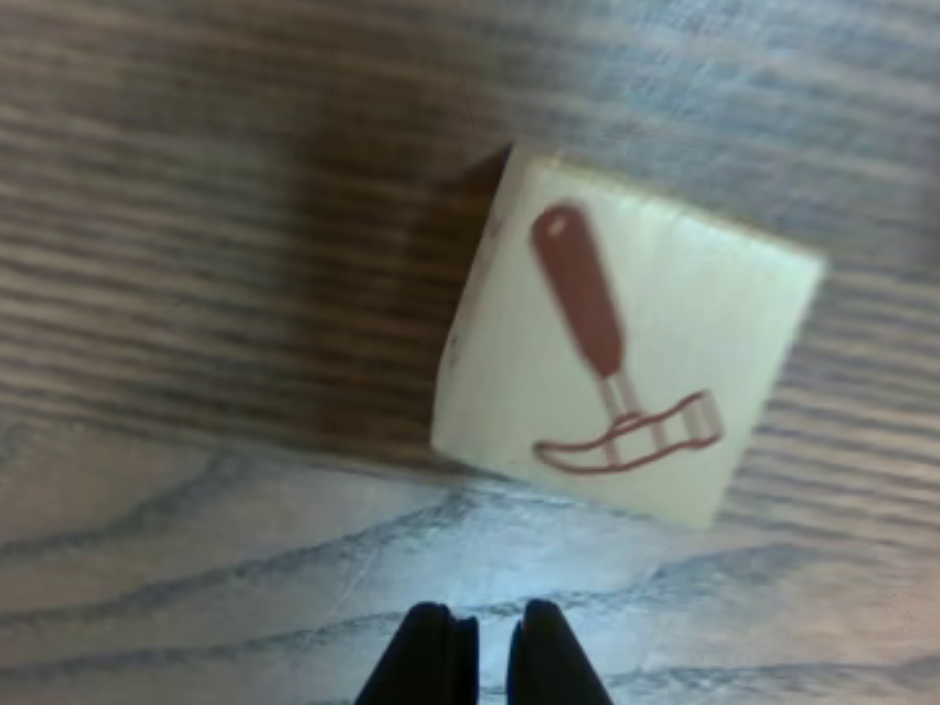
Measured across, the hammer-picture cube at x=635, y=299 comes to 3.3 cm.
